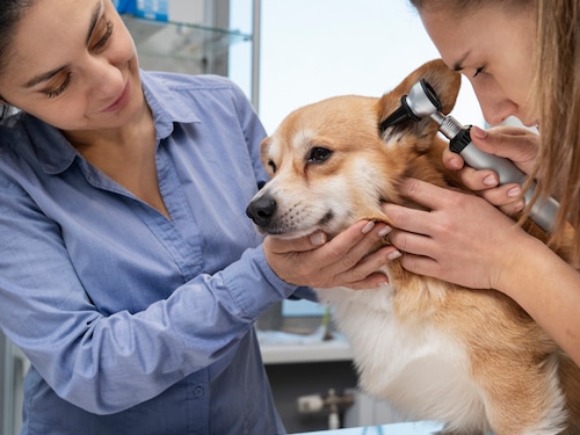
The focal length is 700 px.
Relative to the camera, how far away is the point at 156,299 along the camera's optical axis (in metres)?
1.14

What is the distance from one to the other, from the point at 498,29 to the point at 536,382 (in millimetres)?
456

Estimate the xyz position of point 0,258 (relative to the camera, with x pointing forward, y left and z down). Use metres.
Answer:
(1.03, 0.43, 0.06)

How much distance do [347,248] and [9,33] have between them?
1.83 ft

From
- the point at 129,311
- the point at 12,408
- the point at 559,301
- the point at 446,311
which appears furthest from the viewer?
the point at 12,408

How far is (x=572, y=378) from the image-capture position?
979 mm

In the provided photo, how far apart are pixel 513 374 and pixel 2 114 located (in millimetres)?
948

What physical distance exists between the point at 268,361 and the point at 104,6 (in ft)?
4.73

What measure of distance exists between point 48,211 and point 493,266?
2.20ft

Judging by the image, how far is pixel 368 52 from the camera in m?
2.74

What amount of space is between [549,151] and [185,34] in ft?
5.96

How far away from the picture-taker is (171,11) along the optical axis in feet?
7.89

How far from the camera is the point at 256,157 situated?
1.36m

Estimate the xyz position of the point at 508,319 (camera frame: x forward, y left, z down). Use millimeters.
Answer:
(927, -292, 136)

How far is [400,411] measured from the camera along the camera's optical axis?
1.06 metres

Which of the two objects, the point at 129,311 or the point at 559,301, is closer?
the point at 559,301

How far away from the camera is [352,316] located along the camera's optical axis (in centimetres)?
107

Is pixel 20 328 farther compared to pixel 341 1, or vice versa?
pixel 341 1

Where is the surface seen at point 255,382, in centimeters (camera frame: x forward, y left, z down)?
(127, 6, 30)

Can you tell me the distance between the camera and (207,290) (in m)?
1.02

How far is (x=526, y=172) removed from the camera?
3.16ft

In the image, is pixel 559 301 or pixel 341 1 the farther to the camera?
pixel 341 1

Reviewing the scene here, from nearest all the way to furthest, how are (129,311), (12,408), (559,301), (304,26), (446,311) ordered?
(559,301)
(446,311)
(129,311)
(12,408)
(304,26)
